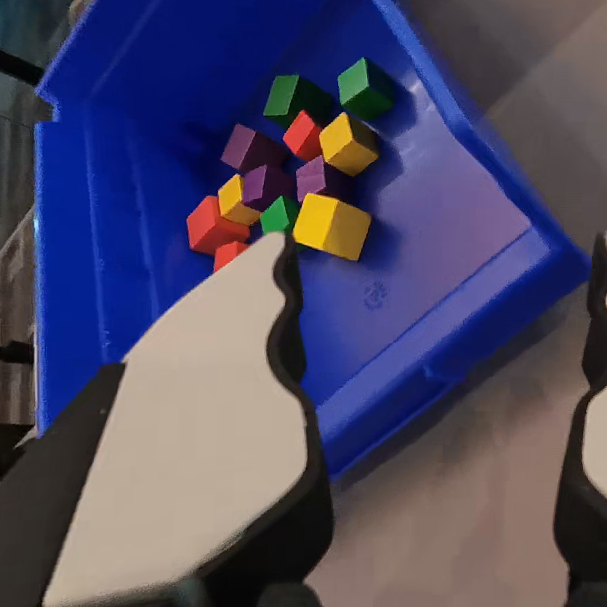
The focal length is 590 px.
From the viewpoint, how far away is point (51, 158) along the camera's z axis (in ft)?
1.22

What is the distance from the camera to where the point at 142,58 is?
0.40 metres

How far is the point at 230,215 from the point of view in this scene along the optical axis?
367 mm

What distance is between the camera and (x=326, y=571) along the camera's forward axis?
272mm

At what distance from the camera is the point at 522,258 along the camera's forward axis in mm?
165

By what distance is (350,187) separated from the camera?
311 mm

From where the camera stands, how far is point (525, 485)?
20.3 centimetres
